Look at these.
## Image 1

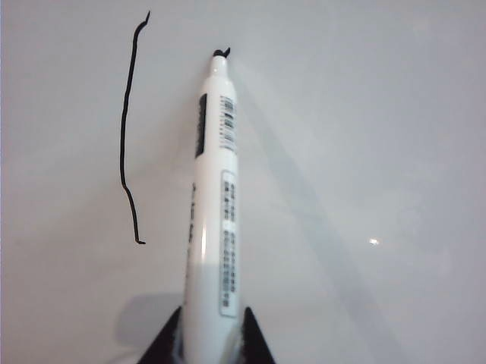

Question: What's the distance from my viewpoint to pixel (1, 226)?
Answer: Around 26.1 centimeters.

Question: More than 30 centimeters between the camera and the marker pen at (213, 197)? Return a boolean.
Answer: False

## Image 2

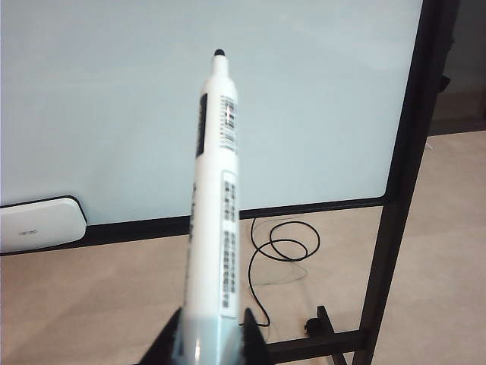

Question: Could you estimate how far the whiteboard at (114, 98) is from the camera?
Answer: Around 40.5 centimeters.

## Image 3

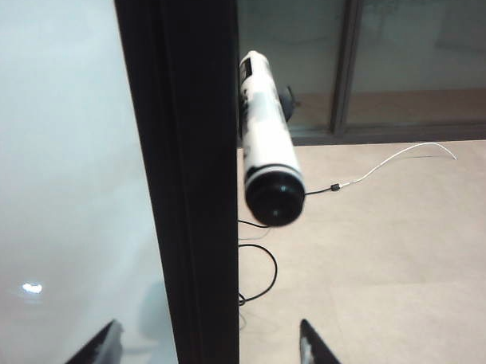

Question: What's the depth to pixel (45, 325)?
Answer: Around 19.8 centimeters.

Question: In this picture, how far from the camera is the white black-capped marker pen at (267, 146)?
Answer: Around 9.6 centimeters.

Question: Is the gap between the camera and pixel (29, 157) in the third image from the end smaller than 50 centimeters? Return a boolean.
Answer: True

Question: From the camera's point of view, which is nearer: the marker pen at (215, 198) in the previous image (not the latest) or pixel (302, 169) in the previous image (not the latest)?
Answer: The marker pen at (215, 198) in the previous image (not the latest).

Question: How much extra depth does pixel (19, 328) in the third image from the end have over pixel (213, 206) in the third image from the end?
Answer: Around 19.3 centimeters.

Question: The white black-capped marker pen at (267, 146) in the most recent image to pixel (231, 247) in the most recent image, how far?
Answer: Around 6.5 centimeters.

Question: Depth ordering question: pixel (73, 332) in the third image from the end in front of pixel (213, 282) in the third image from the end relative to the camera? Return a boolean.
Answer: False

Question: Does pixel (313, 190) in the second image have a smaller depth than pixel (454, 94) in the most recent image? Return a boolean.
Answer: True

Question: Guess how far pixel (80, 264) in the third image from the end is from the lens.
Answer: Around 25.1 centimeters.

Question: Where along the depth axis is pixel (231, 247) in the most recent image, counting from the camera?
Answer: Around 14.9 centimeters.

